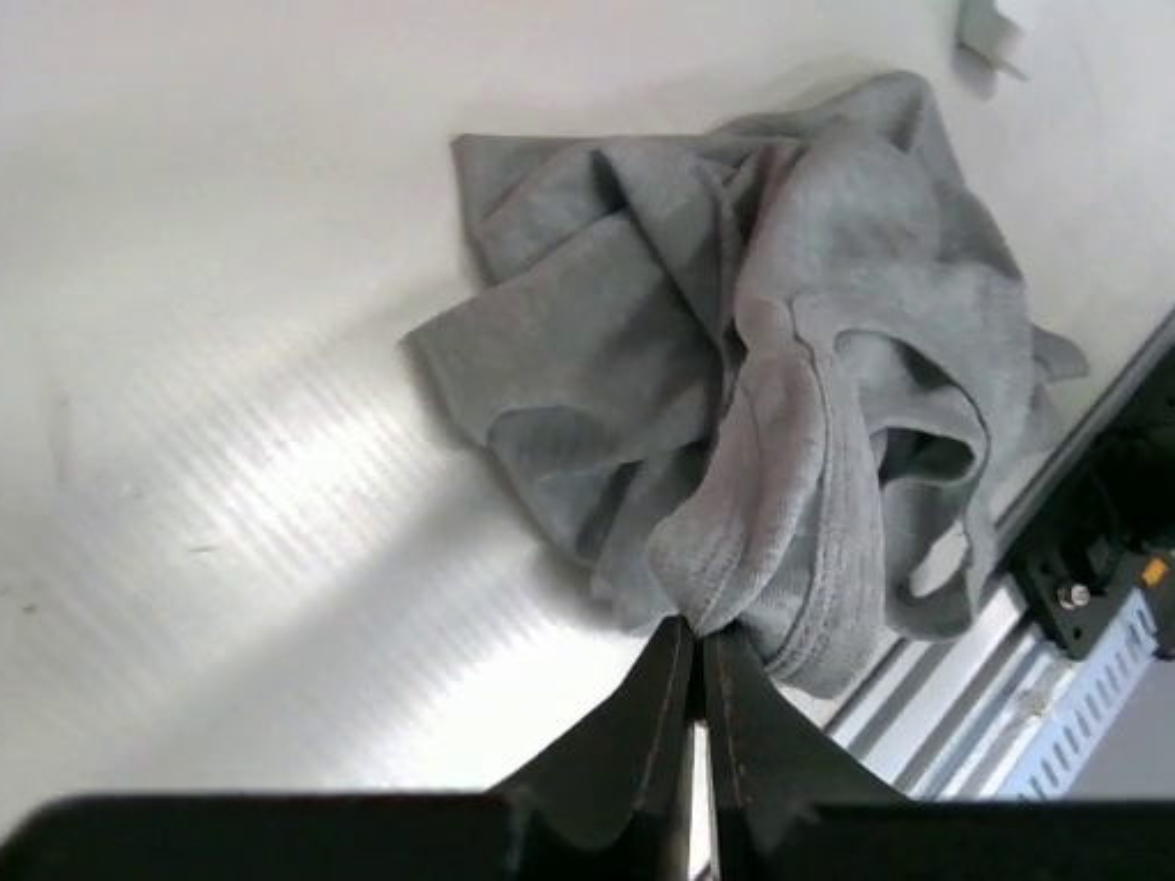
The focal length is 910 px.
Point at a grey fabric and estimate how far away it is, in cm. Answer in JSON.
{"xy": [782, 445], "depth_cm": 14.9}
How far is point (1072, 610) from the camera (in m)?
0.428
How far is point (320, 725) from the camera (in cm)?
25.3
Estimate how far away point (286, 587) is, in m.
0.248
